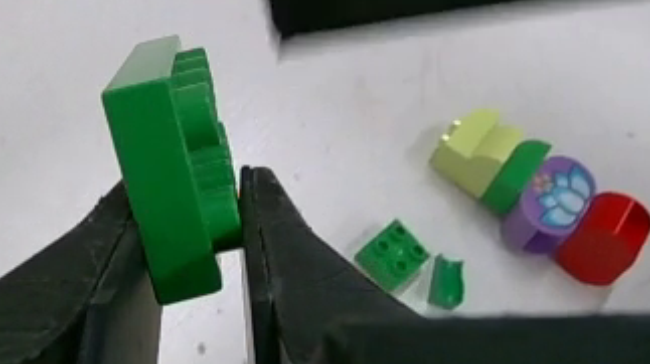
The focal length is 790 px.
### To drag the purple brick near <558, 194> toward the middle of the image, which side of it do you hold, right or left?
left

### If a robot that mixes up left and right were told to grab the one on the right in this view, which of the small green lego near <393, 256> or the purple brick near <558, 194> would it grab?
the small green lego

